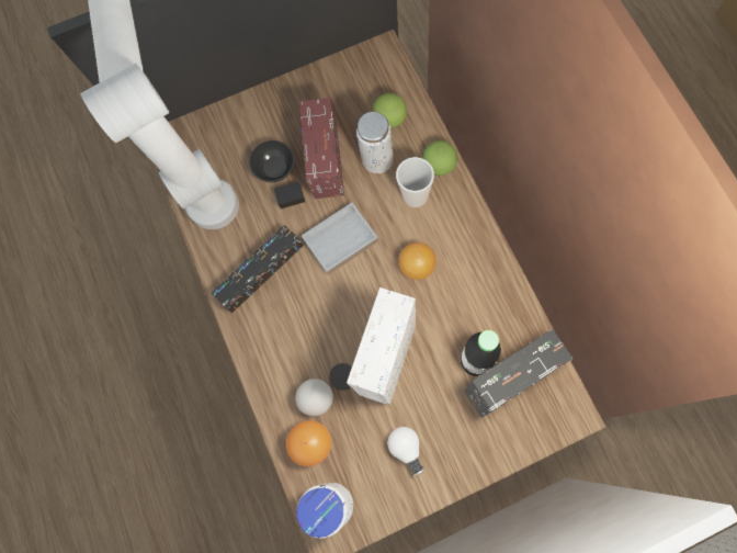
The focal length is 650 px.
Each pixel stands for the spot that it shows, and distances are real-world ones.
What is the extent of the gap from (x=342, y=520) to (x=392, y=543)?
81.2 cm

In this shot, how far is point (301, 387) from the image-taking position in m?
1.180

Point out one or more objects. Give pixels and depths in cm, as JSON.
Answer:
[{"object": "bottle", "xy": [480, 352], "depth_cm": 104.0}, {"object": "ball", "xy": [314, 397], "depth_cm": 116.2}, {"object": "block", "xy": [290, 195], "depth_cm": 131.2}, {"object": "box", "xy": [384, 347], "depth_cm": 101.5}]

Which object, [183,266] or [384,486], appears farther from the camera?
[183,266]

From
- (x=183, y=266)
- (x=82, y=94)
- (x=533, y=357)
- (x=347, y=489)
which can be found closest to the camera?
(x=82, y=94)

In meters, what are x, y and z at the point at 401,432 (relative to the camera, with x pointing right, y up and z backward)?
(0.059, -0.275, -1.150)

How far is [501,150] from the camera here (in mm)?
1377

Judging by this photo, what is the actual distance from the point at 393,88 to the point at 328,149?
0.245 m

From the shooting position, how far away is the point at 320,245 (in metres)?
1.302

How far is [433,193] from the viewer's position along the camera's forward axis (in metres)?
1.316

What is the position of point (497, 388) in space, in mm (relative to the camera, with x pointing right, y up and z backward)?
(205, -178, -1025)

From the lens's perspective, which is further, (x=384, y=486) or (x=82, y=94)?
(x=384, y=486)

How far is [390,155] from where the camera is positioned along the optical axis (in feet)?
4.229

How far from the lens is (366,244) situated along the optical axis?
1271 millimetres

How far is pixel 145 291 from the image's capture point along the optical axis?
2.031 meters

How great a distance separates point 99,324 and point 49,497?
1.631 feet

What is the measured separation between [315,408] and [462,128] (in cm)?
80.6

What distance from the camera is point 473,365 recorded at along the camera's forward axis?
43.39 inches
